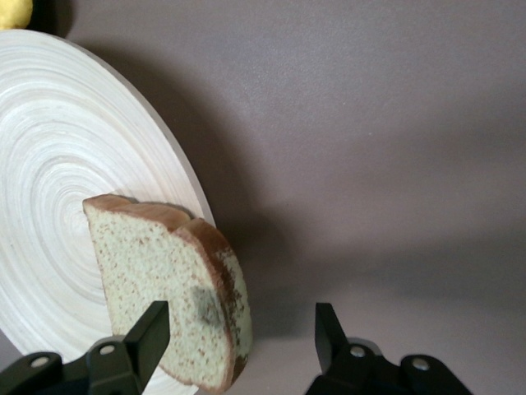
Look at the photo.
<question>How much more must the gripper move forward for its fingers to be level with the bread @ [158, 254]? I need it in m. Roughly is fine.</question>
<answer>Roughly 0.02m.</answer>
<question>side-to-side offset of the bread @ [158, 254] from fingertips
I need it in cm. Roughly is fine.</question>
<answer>Maybe 5cm left.</answer>
